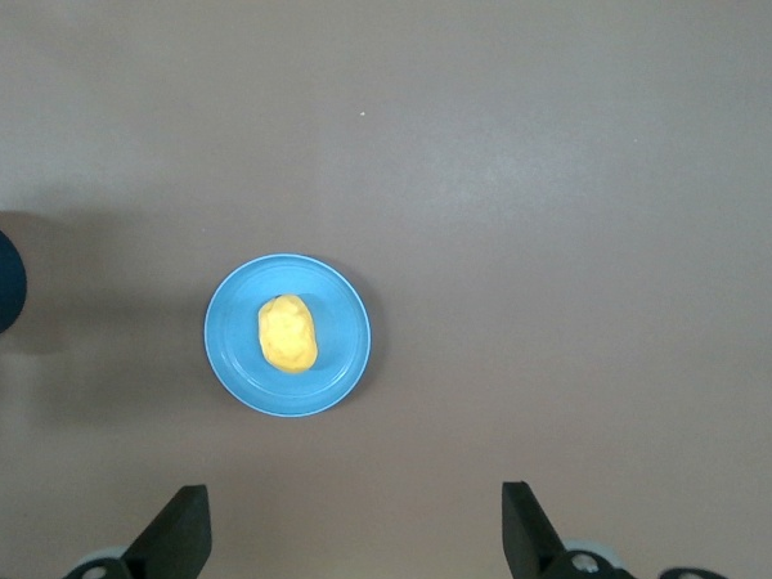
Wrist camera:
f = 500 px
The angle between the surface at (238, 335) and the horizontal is 10 degrees.
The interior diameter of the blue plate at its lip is 18.4 centimetres.
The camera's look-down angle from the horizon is 83 degrees.
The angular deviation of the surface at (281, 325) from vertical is 86 degrees.
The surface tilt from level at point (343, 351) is 16 degrees.
